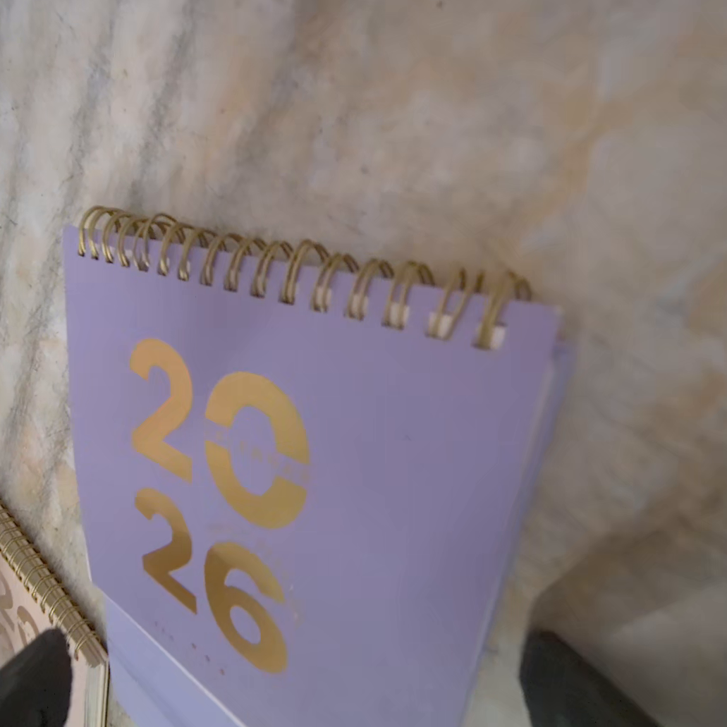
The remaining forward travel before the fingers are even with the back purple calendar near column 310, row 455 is 3 centimetres.
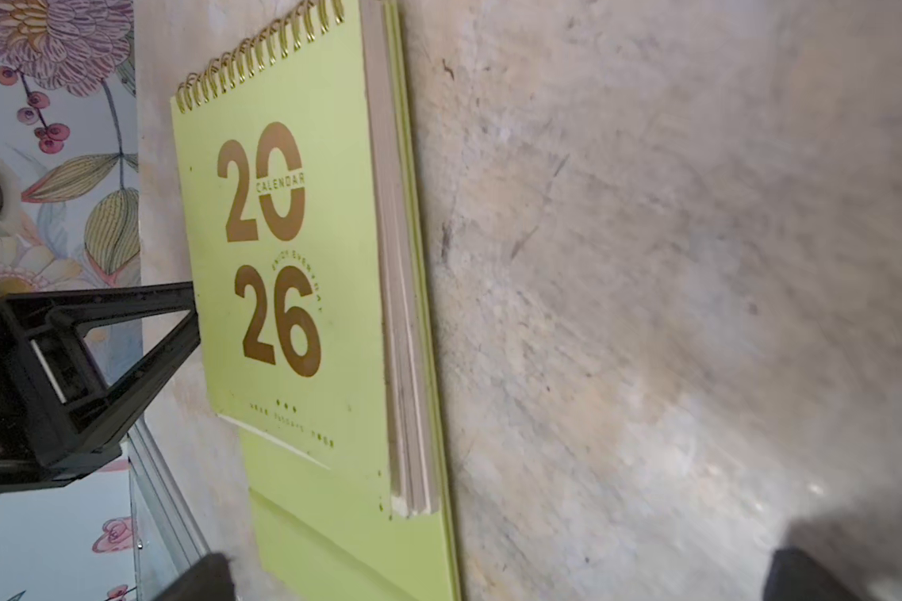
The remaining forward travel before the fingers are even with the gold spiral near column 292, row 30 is 11 centimetres.
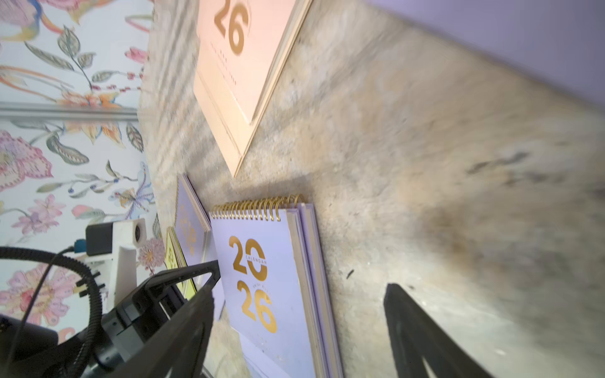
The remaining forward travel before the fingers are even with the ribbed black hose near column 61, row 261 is 9 centimetres.
